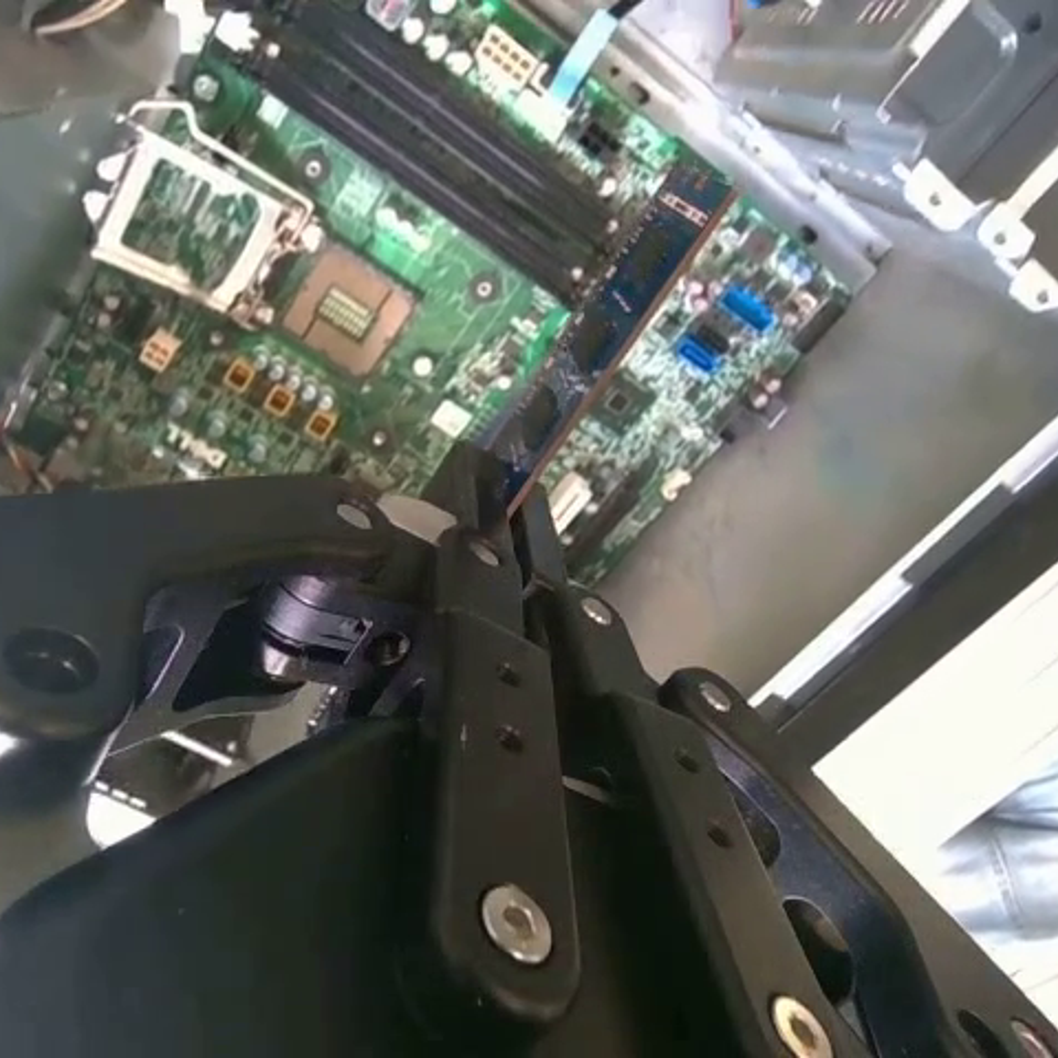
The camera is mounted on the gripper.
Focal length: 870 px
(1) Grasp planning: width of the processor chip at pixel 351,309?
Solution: 4.0 centimetres.
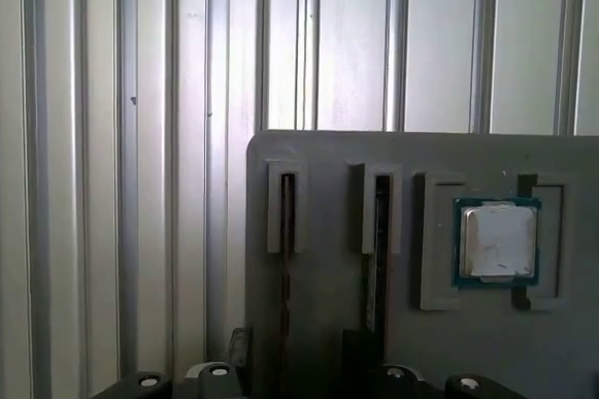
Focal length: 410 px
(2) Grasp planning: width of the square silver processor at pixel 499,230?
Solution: 3.2 centimetres.
